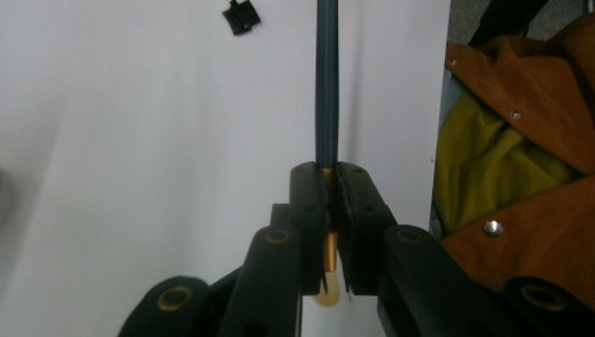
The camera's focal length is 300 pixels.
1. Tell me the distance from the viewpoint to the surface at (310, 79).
242 mm
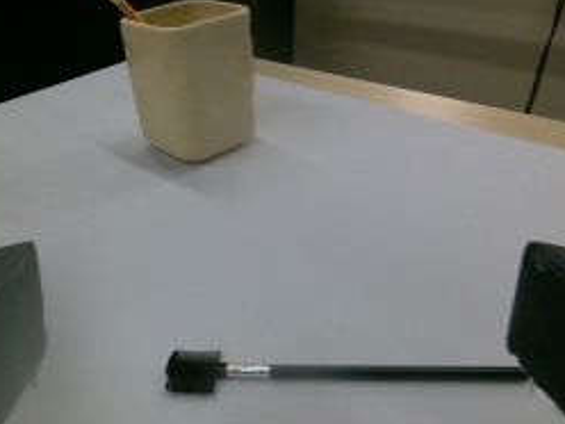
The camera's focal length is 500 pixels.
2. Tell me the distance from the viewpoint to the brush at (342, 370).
226 mm
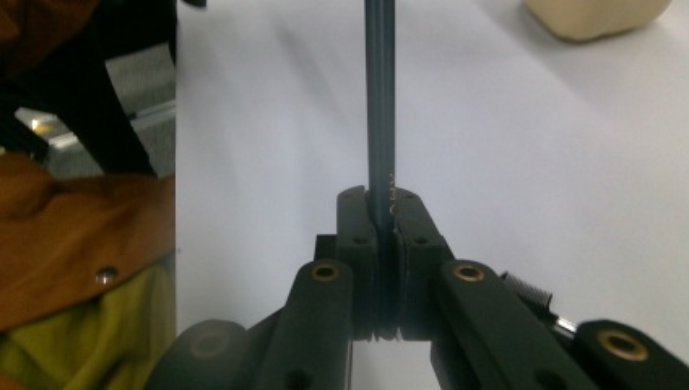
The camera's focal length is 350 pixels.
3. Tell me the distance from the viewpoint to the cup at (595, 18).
244 mm
